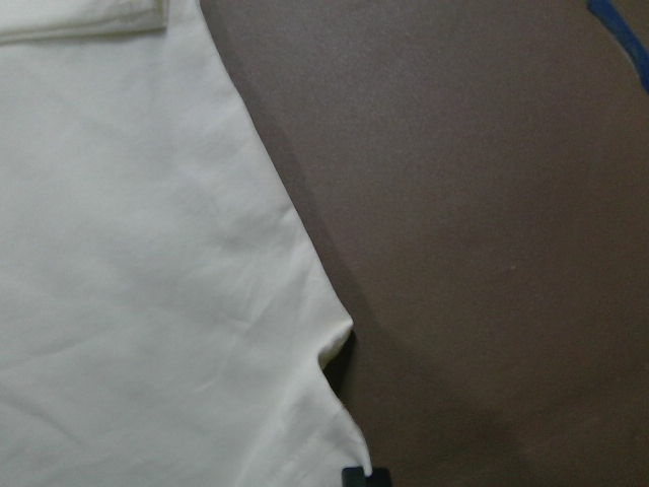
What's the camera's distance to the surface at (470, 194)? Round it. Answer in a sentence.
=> Along the camera's viewing axis, the surface at (470, 194) is 19 cm out.
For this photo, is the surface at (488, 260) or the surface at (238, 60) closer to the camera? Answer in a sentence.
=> The surface at (488, 260) and the surface at (238, 60) differ in depth, and the closer of them is the surface at (488, 260).
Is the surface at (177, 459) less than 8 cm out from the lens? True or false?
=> false
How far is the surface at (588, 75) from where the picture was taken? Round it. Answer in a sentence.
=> The surface at (588, 75) sits 20 cm from the camera.
